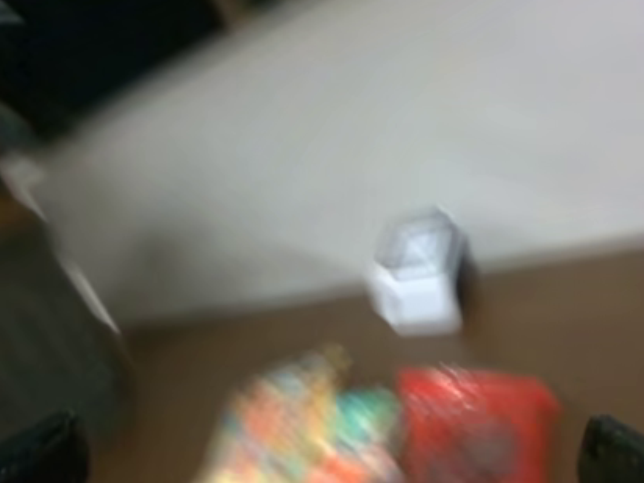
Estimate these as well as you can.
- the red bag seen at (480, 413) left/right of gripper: right
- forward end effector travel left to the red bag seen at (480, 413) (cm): 20.4
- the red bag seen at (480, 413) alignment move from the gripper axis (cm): 10.3 right, then 17.7 down
